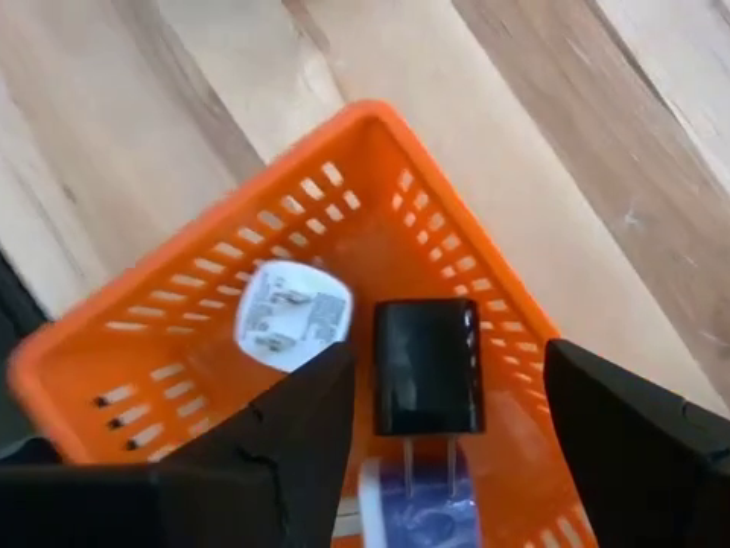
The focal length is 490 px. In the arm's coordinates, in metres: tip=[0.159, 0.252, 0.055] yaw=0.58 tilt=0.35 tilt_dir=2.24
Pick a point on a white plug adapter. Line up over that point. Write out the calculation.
White plug adapter: at (297, 302)
Spot straight below the gripper: (456, 340)
Gap right in the picture ≈ -0.045 m
Gap up in the picture ≈ 0.010 m
Picture right, in the arm's axes = (cos(yaw), sin(yaw)) = (cos(0.58), sin(0.58)) = (0.836, 0.548)
Picture up, in the arm's axes = (-sin(yaw), cos(yaw)) = (-0.548, 0.836)
Move = gap right · picture right + gap up · picture up = -0.045 · (0.836, 0.548) + 0.010 · (-0.548, 0.836) = (-0.043, -0.016) m
Target = tip + move = (0.159, 0.252) + (-0.043, -0.016) = (0.116, 0.236) m
Distance to move = √((-0.043)² + (-0.016)²) = 0.046 m
Already lined up (within 0.02 m)? 0.046 ≥ 0.02, so no
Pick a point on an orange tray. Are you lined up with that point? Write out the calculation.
Orange tray: at (350, 207)
Spot straight below the gripper: (456, 340)
Gap right in the picture ≈ -0.034 m
Gap up in the picture ≈ 0.040 m
Picture right, in the arm's axes = (cos(yaw), sin(yaw)) = (cos(0.58), sin(0.58)) = (0.836, 0.548)
Picture up, in the arm's axes = (-sin(yaw), cos(yaw)) = (-0.548, 0.836)
Move = gap right · picture right + gap up · picture up = -0.034 · (0.836, 0.548) + 0.040 · (-0.548, 0.836) = (-0.050, 0.015) m
Target = tip + move = (0.159, 0.252) + (-0.050, 0.015) = (0.109, 0.267) m
Distance to move = √((-0.050)² + 0.015²) = 0.052 m
Lined up (within 0.02 m)? 0.052 ≥ 0.02, so no
